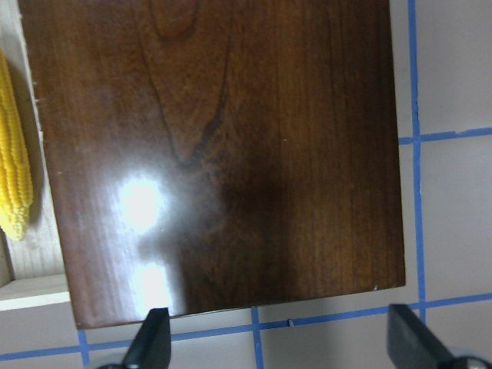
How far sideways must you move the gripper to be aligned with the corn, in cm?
left: 22.1

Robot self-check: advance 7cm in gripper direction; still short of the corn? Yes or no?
yes

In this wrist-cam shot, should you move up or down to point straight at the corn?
up

